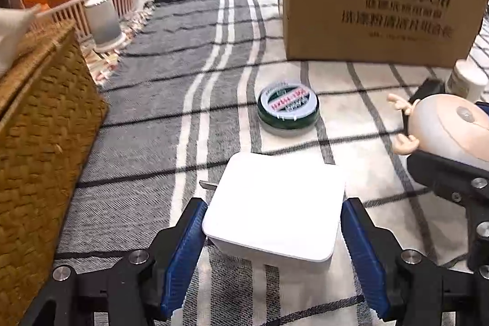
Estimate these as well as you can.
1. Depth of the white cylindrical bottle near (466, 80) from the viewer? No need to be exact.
0.22 meters
